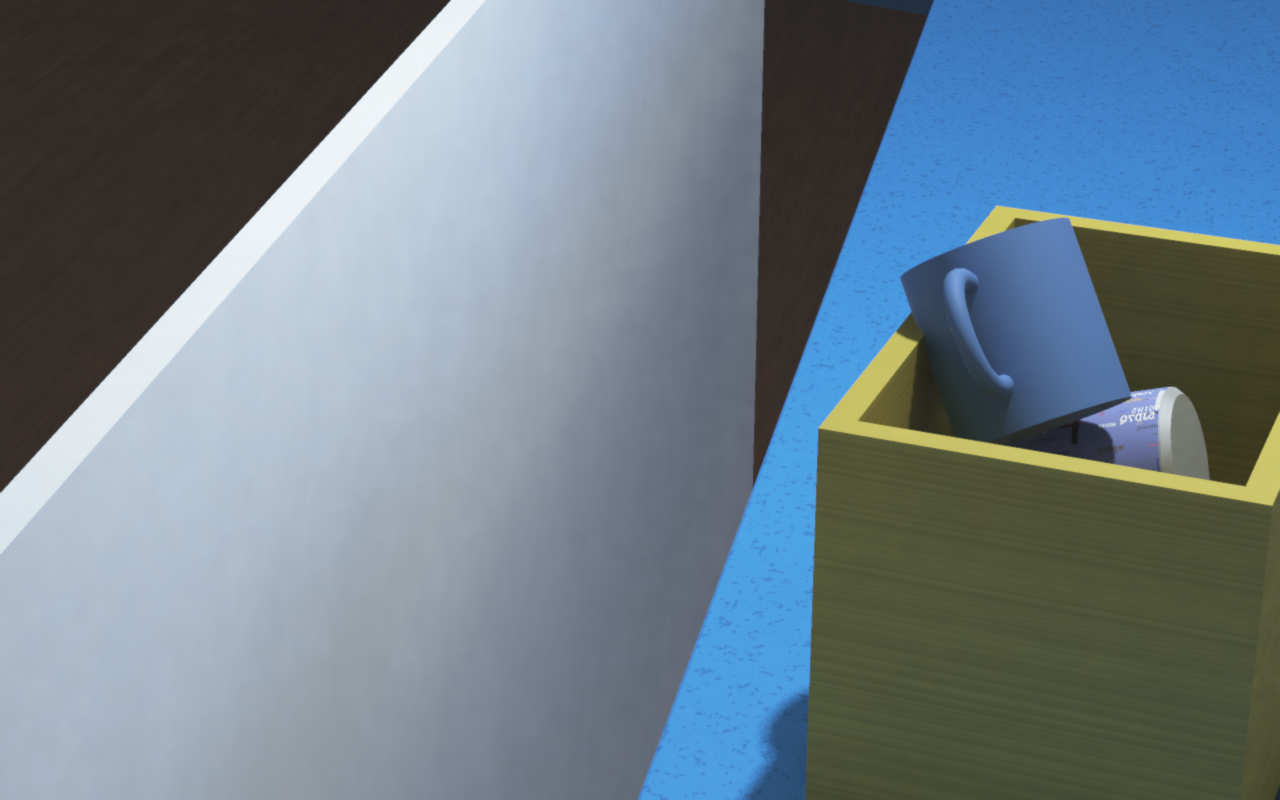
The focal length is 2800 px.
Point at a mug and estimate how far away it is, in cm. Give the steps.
Position in the image: (1015, 334)
Edge pixels: (981, 239), (1048, 430)
Apparent size = sqrt((1048 - 981)^2 + (430 - 239)^2) = 202 px
True size: about 9.4 cm
Distance = focal length * true size / apparent size = 2800 * 9.4 / 202 = 130.3 cm
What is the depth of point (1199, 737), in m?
1.229
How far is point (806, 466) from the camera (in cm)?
170.6
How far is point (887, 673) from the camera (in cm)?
127.6
